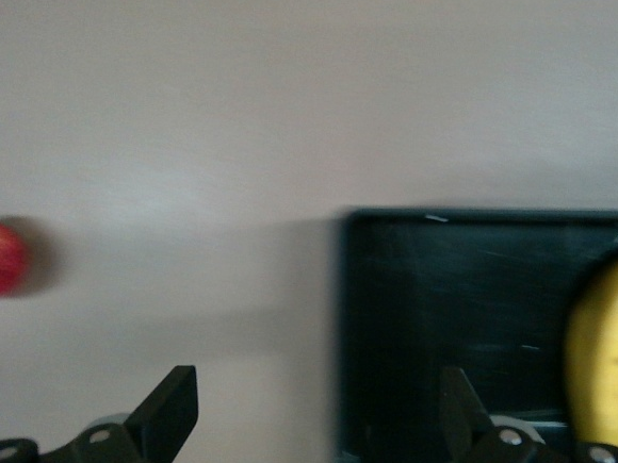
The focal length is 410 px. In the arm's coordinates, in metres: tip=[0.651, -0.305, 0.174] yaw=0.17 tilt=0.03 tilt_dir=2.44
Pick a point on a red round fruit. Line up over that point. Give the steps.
Red round fruit: at (13, 247)
Going straight down, the gripper lands at: (337, 295)
Gap right in the picture: about -0.257 m
Gap up in the picture: about 0.046 m
Picture right, in the arm's axes = (cos(yaw), sin(yaw)) = (cos(0.17), sin(0.17)) = (0.986, 0.169)
Picture up, in the arm's axes = (-sin(yaw), cos(yaw)) = (-0.169, 0.986)
Move = gap right * picture right + gap up * picture up = -0.257 * (0.986, 0.169) + 0.046 * (-0.169, 0.986) = (-0.261, 0.002) m
New position = tip + move = (0.651, -0.305) + (-0.261, 0.002) = (0.390, -0.303) m
Distance to move = sqrt((-0.261)^2 + 0.002^2) = 0.261 m
Lined up already (within 0.02 m)? 0.261 >= 0.02, so no
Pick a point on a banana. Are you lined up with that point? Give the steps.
Banana: at (614, 314)
Going straight down, the gripper lands at: (337, 295)
Gap right in the picture: about 0.203 m
Gap up in the picture: about -0.009 m
Picture right, in the arm's axes = (cos(yaw), sin(yaw)) = (cos(0.17), sin(0.17)) = (0.986, 0.169)
Picture up, in the arm's axes = (-sin(yaw), cos(yaw)) = (-0.169, 0.986)
Move = gap right * picture right + gap up * picture up = 0.203 * (0.986, 0.169) + (-0.009) * (-0.169, 0.986) = (0.202, 0.025) m
New position = tip + move = (0.651, -0.305) + (0.202, 0.025) = (0.853, -0.280) m
Distance to move = sqrt(0.202^2 + 0.025^2) = 0.204 m
Lined up (within 0.02 m)? 0.204 >= 0.02, so no
